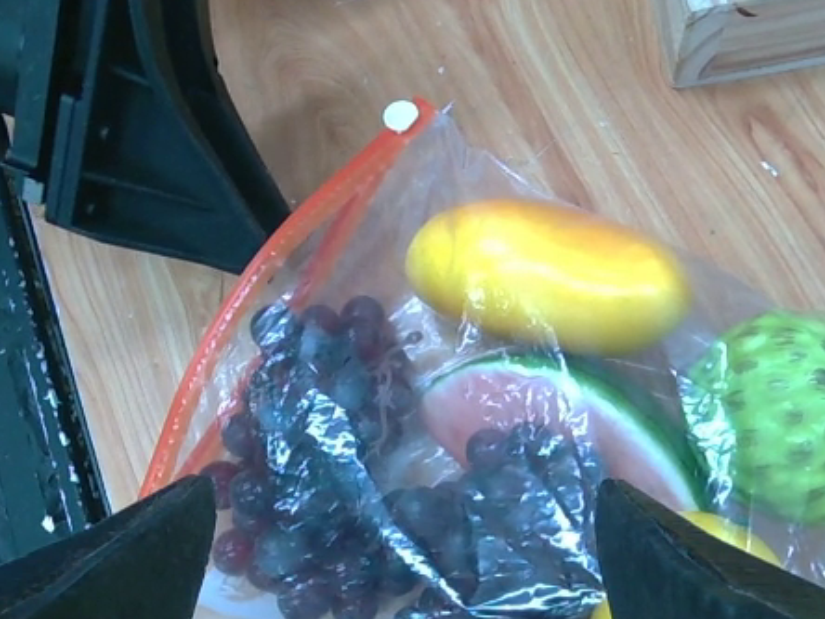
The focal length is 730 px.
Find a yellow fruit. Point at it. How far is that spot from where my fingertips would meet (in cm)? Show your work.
Where the fingertips would meet: pixel (401, 497), depth: about 14.9 cm
Yellow fruit: pixel (532, 268), depth: about 26.7 cm
Ahead = object depth - fingertip depth = 26.7 - 14.9 = 11.8 cm
Right of the fingertips: about 4.3 cm
Down from the fingertips: about -6.9 cm
Distance = sqrt(ahead^2 + right^2 + down^2) = sqrt(11.8^2 + 4.3^2 + (-6.9)^2) = 14.3 cm
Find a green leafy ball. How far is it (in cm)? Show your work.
Location: (796, 408)
Edge pixels: (771, 312), (823, 521)
Apparent span = sqrt((823 - 771)^2 + (521 - 312)^2) = 215 px
True span: about 7.2 cm
Depth = focal length * true span / apparent span = 730 * 7.2 / 215 = 24.4 cm
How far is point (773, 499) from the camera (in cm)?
23.6
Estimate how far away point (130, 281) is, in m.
0.38
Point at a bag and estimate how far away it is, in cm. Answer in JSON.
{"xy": [448, 350], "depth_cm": 27.7}
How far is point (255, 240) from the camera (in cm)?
29.5
